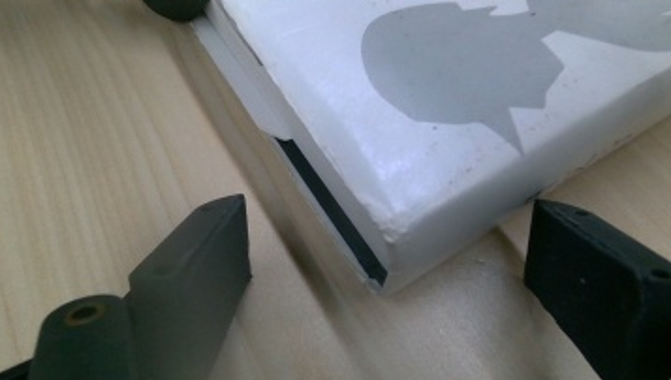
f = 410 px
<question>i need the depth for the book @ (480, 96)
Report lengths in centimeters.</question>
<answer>The book @ (480, 96) sits about 7.1 cm away.</answer>
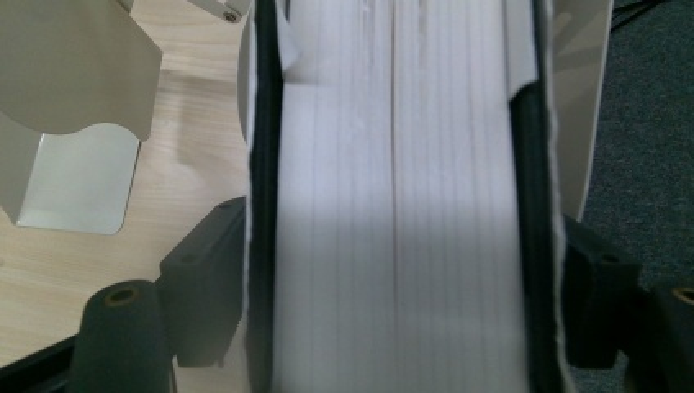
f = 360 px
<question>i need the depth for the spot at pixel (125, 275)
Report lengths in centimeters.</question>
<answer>The spot at pixel (125, 275) sits about 26.1 cm away.</answer>
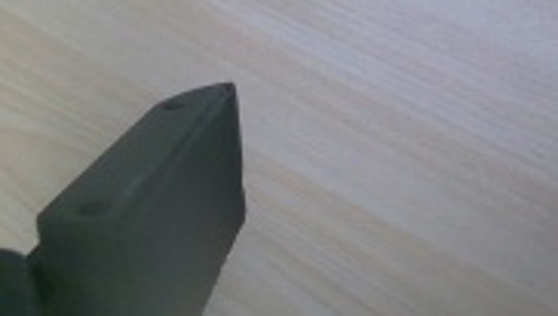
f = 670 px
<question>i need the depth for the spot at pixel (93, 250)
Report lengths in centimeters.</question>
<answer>The spot at pixel (93, 250) sits about 7.1 cm away.</answer>
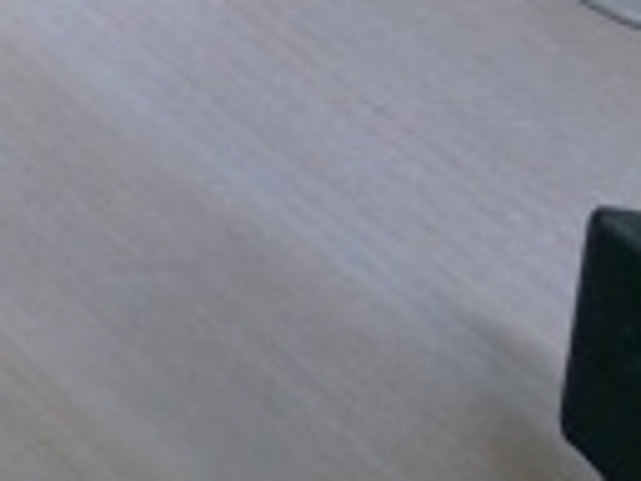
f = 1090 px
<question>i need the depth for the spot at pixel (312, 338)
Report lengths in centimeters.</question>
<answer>The spot at pixel (312, 338) sits about 13.3 cm away.</answer>
